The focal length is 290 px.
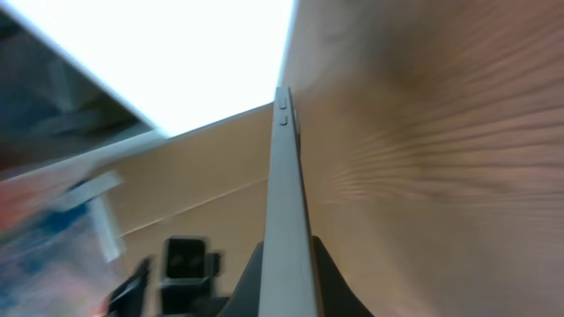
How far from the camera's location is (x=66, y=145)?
836mm

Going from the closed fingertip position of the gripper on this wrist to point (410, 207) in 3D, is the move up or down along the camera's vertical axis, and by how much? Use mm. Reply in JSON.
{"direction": "down", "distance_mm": 28}

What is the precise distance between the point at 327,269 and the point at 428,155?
260 mm

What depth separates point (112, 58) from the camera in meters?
0.476

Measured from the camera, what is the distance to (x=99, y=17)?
0.377 m

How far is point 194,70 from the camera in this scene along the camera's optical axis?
599 mm

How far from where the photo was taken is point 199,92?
708 mm

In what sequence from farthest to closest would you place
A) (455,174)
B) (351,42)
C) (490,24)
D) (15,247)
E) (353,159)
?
(15,247) → (353,159) → (351,42) → (455,174) → (490,24)

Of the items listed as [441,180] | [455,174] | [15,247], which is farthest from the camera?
[15,247]

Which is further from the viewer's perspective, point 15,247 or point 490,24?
point 15,247

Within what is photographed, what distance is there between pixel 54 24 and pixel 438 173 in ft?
1.626

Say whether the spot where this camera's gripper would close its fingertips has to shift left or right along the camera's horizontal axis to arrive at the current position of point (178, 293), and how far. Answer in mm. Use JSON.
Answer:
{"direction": "left", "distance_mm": 89}

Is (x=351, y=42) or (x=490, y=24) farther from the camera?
(x=351, y=42)

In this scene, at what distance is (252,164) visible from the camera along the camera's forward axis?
918 millimetres

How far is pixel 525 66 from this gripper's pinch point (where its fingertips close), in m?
0.193

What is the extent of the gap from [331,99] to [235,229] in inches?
21.87

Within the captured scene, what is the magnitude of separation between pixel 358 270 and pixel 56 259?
80.7 cm

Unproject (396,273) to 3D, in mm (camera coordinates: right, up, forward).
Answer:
(194, -194, 473)

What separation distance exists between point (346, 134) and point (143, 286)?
369 mm

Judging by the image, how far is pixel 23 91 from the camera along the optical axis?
75.1 centimetres

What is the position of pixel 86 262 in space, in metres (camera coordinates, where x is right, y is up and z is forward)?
(-0.538, -0.296, 0.791)

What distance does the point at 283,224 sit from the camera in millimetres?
80

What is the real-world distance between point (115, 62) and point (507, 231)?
582 millimetres

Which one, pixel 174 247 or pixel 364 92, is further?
pixel 364 92

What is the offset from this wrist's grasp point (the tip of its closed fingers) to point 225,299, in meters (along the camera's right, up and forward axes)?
(-0.046, -0.087, 0.148)

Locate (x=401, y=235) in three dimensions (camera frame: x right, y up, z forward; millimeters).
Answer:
(175, -113, 409)

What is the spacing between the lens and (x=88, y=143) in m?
0.848
